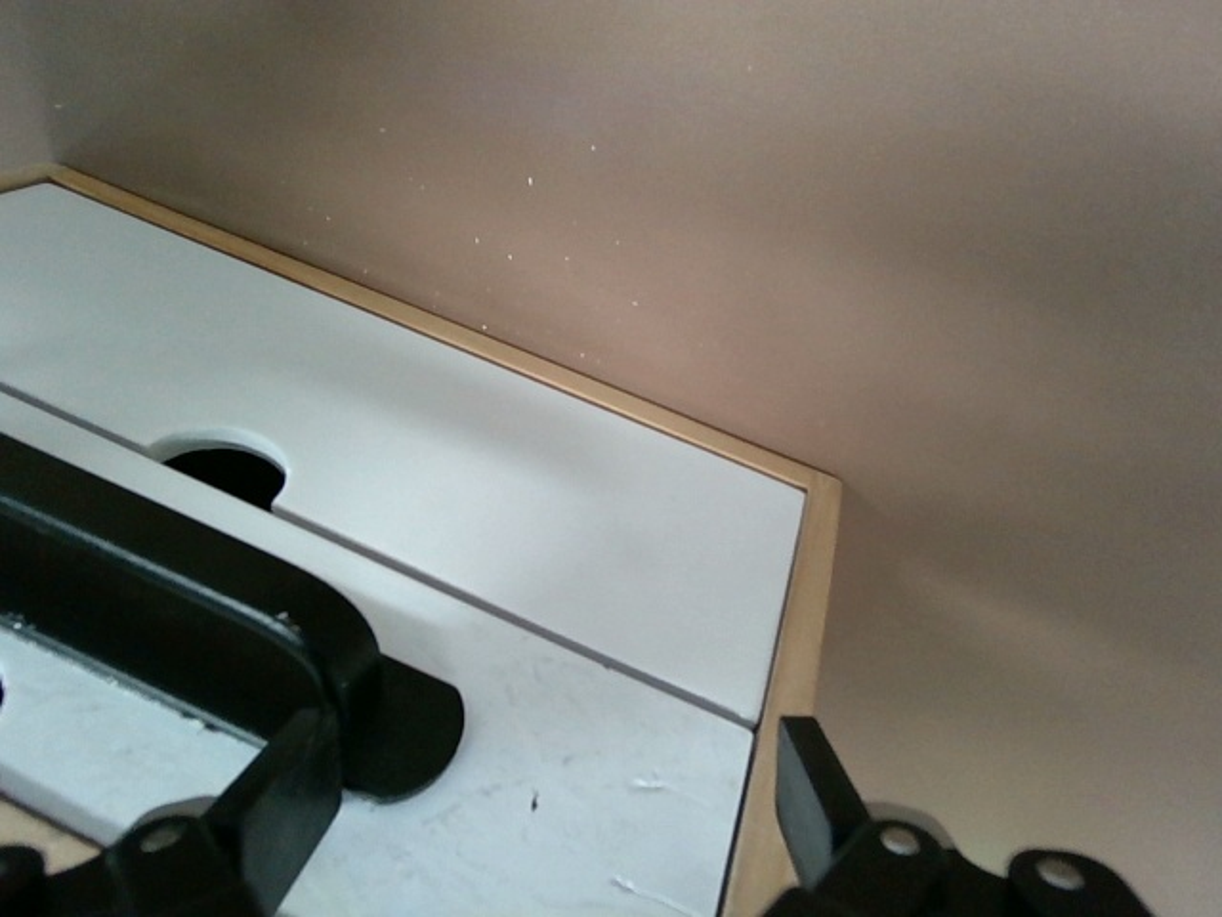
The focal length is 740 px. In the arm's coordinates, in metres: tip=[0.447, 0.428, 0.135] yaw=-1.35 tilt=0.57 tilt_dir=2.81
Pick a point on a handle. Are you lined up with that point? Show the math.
Handle: at (174, 612)
Going straight down, the gripper lands at: (679, 472)
Gap right in the picture ≈ -0.083 m
Gap up in the picture ≈ 0.026 m, after correcting for the viewing angle (in raw pixels, the point is below the landing spot)
Picture right, in the arm's axes = (cos(yaw), sin(yaw)) = (cos(-1.35), sin(-1.35)) = (0.219, -0.976)
Picture up, in the arm's axes = (-sin(yaw), cos(yaw)) = (0.976, 0.219)
Move = gap right · picture right + gap up · picture up = -0.083 · (0.219, -0.976) + 0.026 · (0.976, 0.219) = (0.007, 0.087) m
Goal = tip + move = (0.447, 0.428) + (0.007, 0.087) = (0.454, 0.515) m
Distance to move = √(0.007² + 0.087²) = 0.087 m
Lined up (within 0.02 m)? 0.087 ≥ 0.02, so no
